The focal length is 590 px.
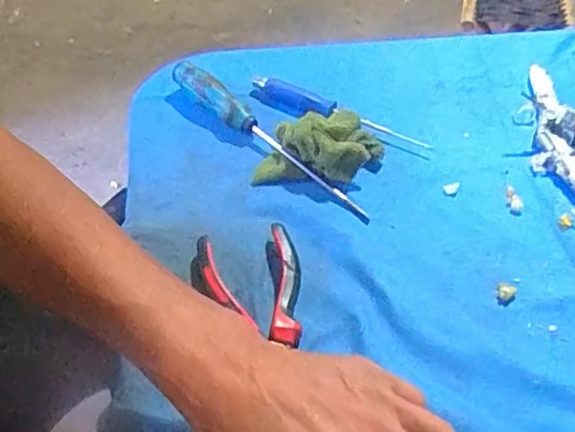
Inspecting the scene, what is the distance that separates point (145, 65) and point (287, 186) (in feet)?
4.349

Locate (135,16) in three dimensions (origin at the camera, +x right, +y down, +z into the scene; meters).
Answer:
(-0.478, -0.627, 1.852)

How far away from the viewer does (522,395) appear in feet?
1.322

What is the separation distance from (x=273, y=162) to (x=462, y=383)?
0.249m

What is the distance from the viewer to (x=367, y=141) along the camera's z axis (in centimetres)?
53.8

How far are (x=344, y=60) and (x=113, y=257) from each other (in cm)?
40.7

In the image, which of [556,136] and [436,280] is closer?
[436,280]

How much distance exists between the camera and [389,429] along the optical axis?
0.944ft

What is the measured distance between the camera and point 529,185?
53.4cm

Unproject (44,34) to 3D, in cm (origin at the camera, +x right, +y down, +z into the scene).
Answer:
(-74.1, -55.3, 179.9)

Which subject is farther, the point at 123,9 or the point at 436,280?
the point at 123,9

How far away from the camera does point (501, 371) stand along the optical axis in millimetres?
413

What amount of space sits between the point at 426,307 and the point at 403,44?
1.189 ft

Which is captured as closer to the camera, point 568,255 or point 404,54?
point 568,255

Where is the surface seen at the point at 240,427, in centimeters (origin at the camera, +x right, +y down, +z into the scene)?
(-2.3, 10.0, 28.1)

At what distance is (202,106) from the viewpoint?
0.577 m

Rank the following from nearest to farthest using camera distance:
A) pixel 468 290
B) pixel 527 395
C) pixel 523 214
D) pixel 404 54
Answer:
pixel 527 395, pixel 468 290, pixel 523 214, pixel 404 54

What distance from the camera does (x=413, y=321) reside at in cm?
43.7

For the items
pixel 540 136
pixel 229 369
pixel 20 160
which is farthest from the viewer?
pixel 540 136

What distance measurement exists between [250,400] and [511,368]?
0.708 feet

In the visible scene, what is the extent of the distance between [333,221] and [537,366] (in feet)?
0.619

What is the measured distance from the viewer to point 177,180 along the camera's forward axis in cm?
52.3

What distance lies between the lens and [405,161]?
0.552 m
